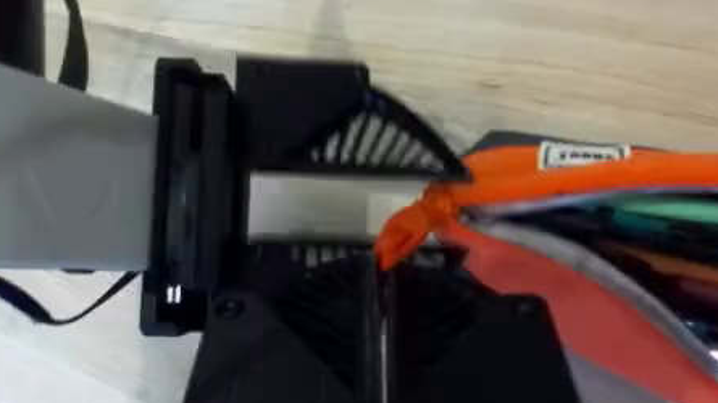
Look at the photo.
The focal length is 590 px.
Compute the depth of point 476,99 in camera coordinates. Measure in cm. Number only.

32.0

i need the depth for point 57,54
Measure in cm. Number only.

43.4

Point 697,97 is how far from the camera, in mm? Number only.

282

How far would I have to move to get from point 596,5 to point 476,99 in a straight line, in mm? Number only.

76

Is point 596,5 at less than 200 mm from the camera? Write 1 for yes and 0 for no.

0

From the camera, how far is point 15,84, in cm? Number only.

16.1

